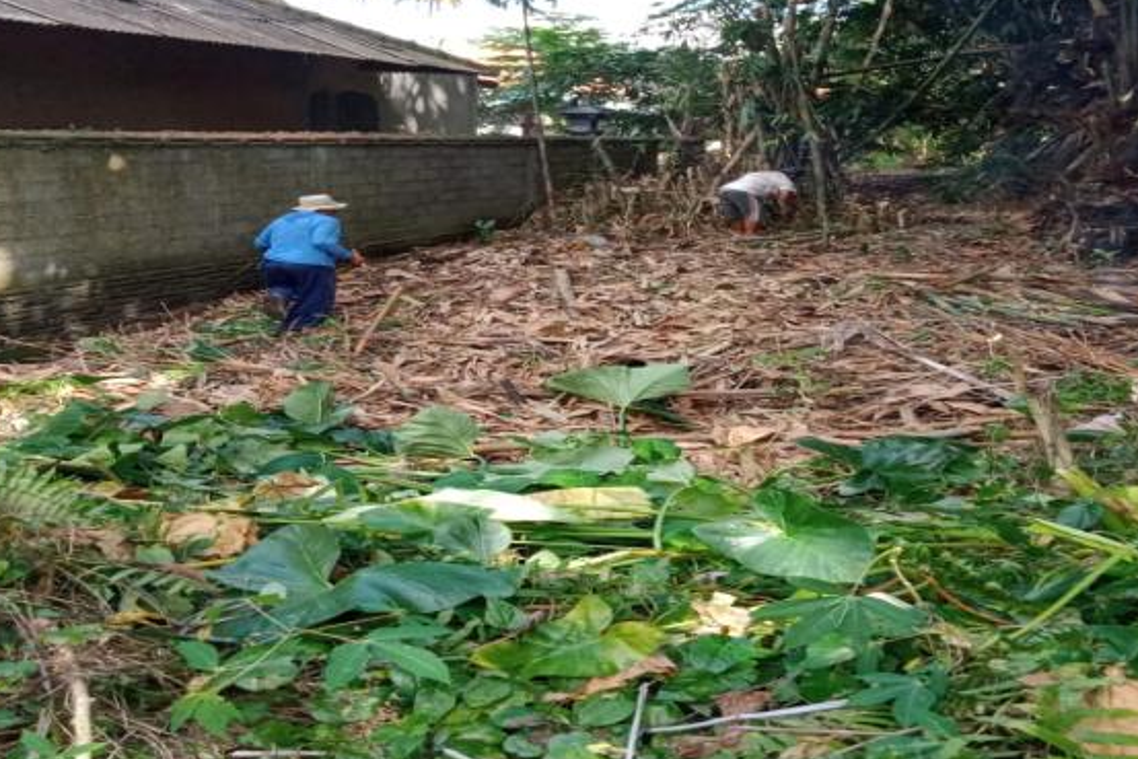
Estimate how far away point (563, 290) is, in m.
6.21
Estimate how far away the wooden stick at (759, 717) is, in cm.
155.4
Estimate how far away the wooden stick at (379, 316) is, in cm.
547.3
